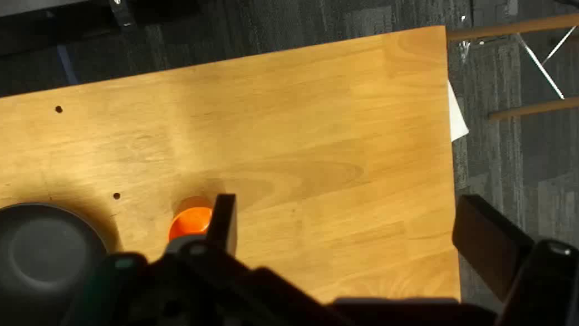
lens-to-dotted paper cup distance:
Not found
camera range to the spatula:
Not found
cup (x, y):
(190, 220)
